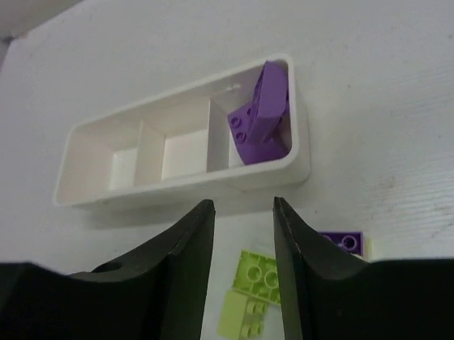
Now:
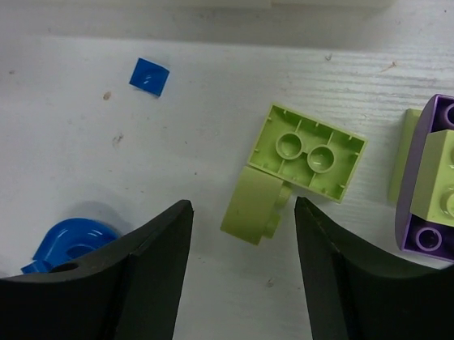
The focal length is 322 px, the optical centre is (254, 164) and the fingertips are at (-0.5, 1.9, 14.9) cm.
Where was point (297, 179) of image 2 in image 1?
[261, 294]
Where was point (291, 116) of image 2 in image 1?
[253, 255]
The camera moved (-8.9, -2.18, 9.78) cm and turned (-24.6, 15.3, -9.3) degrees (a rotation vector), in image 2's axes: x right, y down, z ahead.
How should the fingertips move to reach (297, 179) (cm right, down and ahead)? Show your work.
Same point in image 1: (261, 294)
Lens distortion: small
Without the rotation = (261, 294) rotated by (24.6, -15.3, 9.3) degrees = (166, 143)
Parallax in x = 166 - 297 = -131 px
Pixels from centre = 166 - 254 = -88 px
Depth = (focal length * move right - pixels from centre * move ahead) / parallax = (322 * (-8.9) - (-88) * 9.78) / (-131) = (-2865.8 - (-860.64)) / (-131) = -2005.16 / (-131) = 15.3 cm
Right of the camera = (x - centre x) * depth / focal length = (297 - 254) * 15.3 / 322 = 2.0 cm
Down from the camera = (y - centre y) * depth / focal length = (179 - 164) * 15.3 / 322 = 0.7 cm
From the fingertips = (right, down, depth) - fingertips = (2.0, 0.7, 15.3) - (-0.5, 1.9, 14.9) = (2.5, -1.2, 0.4) cm
Between the fingers? maybe
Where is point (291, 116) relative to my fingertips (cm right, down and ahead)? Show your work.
Same point in image 1: (253, 255)
Lens distortion: small
Without the rotation = (253, 255) rotated by (24.6, -15.3, 9.3) degrees = (161, 106)
Parallax in x = 161 - 291 = -130 px
Pixels from centre = 161 - 254 = -93 px
Depth = (focal length * move right - pixels from centre * move ahead) / parallax = (322 * (-8.9) - (-93) * 9.78) / (-130) = (-2865.8 - (-909.54)) / (-130) = -1956.26 / (-130) = 15.0 cm
Right of the camera = (x - centre x) * depth / focal length = (291 - 254) * 15.0 / 322 = 1.7 cm
Down from the camera = (y - centre y) * depth / focal length = (116 - 164) * 15.0 / 322 = -2.2 cm
From the fingertips = (right, down, depth) - fingertips = (1.7, -2.2, 15.0) - (-0.5, 1.9, 14.9) = (2.2, -4.1, 0.1) cm
Between the fingers? no
